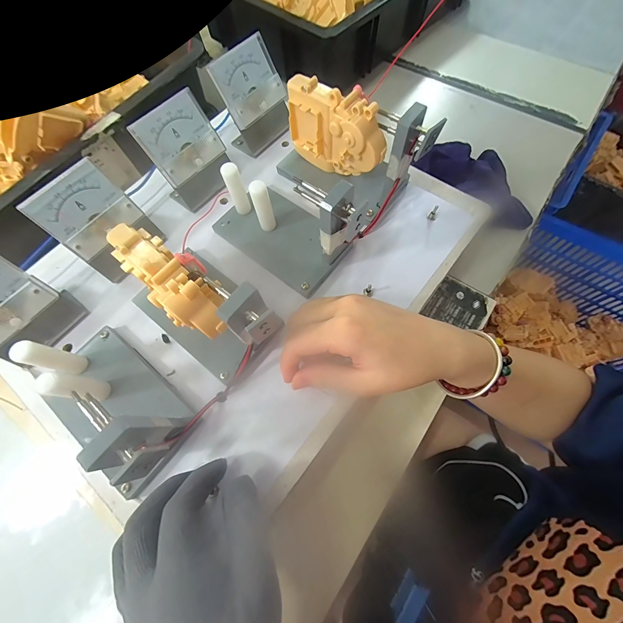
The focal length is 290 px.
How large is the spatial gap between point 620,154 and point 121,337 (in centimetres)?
170.1

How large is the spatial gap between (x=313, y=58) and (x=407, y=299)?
402mm

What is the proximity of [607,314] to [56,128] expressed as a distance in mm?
1337

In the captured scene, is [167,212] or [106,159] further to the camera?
[106,159]

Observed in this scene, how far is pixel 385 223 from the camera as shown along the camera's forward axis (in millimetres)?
287

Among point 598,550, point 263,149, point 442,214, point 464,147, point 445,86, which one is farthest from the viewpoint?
point 445,86

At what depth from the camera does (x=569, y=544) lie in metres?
0.209

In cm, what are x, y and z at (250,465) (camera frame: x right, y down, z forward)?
(-4.5, 11.4, 21.8)

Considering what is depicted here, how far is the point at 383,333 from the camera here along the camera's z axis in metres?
0.191

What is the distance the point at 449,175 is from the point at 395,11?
1.042 feet

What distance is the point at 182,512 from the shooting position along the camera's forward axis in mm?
170

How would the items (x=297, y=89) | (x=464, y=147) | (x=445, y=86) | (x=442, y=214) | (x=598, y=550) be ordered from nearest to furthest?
(x=598, y=550)
(x=297, y=89)
(x=442, y=214)
(x=464, y=147)
(x=445, y=86)

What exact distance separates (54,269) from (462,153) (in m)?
0.474

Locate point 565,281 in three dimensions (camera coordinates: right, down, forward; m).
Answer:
(0.800, -0.095, 0.928)

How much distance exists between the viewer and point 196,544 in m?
0.164

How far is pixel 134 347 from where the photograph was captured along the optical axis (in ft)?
0.832

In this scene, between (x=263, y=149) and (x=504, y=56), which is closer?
(x=263, y=149)

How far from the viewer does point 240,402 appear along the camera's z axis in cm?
23.7

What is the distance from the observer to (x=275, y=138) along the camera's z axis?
332 mm

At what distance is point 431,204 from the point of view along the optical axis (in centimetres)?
29.2

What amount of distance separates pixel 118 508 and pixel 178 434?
7.4 centimetres

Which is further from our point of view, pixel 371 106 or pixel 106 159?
pixel 106 159

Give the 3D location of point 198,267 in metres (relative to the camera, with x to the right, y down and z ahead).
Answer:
(-0.075, -0.029, 0.196)
